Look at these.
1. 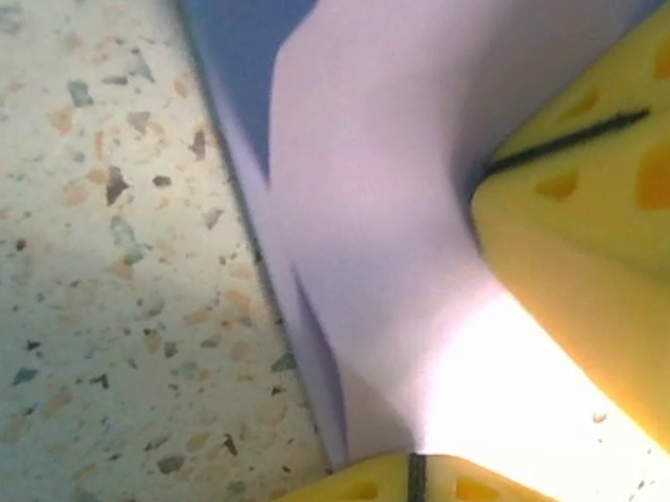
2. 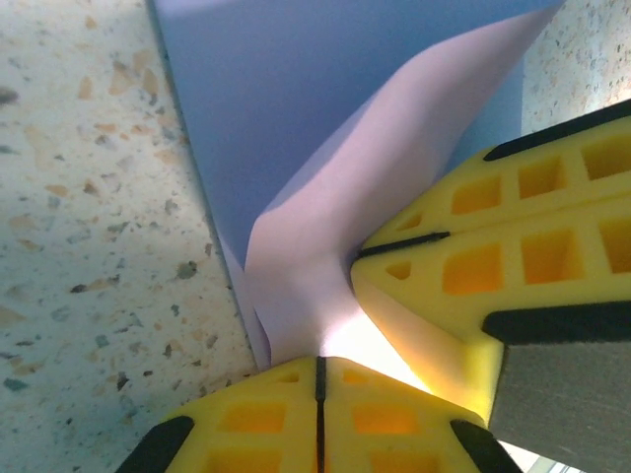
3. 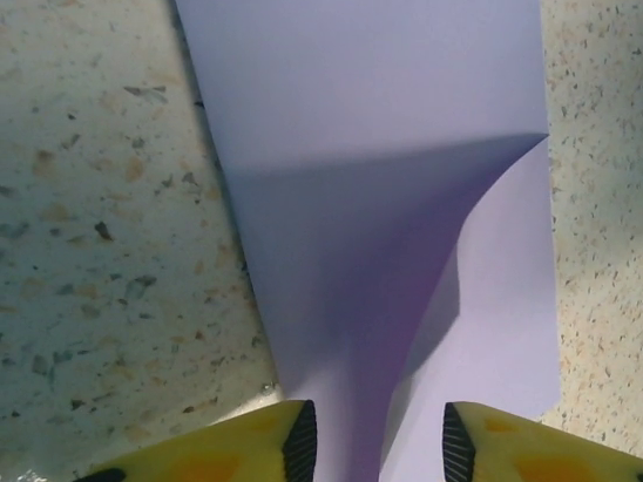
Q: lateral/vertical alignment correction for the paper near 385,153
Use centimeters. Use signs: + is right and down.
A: 0.1, -4.5
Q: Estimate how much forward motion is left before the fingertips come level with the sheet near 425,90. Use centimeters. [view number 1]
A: 1.1
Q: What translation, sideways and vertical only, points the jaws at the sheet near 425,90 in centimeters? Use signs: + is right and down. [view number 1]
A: 0.1, -5.3
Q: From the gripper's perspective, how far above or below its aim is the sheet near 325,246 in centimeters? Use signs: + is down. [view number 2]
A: -3.2
